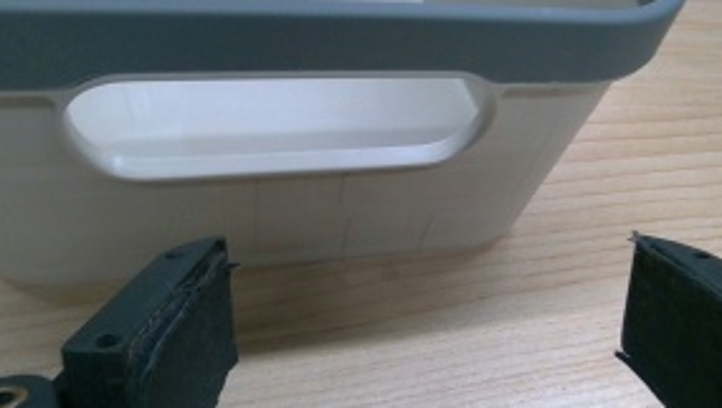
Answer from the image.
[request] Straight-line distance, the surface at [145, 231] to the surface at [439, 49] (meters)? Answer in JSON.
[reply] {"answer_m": 0.084}
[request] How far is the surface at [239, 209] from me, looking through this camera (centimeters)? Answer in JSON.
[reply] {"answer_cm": 13.7}
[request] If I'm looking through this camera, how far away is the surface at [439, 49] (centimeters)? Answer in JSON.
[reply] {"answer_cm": 10.5}
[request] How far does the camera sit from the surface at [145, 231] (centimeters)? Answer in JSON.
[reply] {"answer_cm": 13.8}
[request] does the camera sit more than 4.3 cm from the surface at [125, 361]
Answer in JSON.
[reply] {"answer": true}
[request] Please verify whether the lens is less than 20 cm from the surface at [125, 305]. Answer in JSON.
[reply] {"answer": true}
